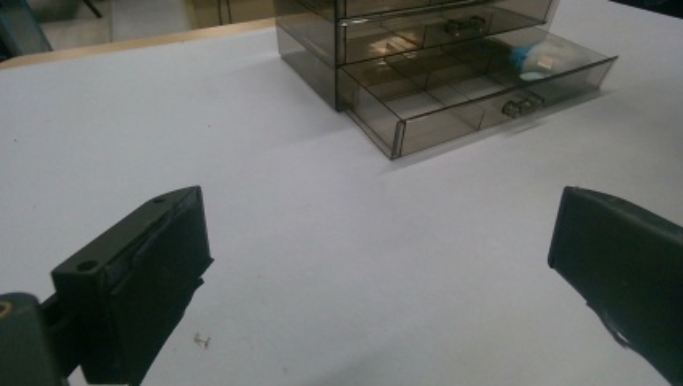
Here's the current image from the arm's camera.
Q: Point (342, 79) is how far from the box near (401, 31)? No need to be exact.
A: 58 mm
Q: How far is point (422, 359) from where the picture was taken? No need to be exact.
A: 140 mm
Q: quick q: point (419, 243) under 70 mm from the cam? (Y/N)
A: N
Q: Distance from camera: which is greater, point (297, 283) or point (329, 81)?
A: point (329, 81)
